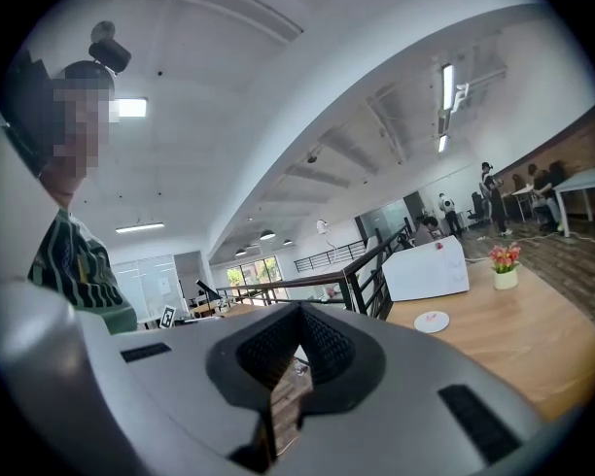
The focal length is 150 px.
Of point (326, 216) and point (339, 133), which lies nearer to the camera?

point (339, 133)

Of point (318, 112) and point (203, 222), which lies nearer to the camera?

point (318, 112)

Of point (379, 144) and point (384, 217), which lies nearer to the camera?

point (379, 144)

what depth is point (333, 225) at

about 760 cm

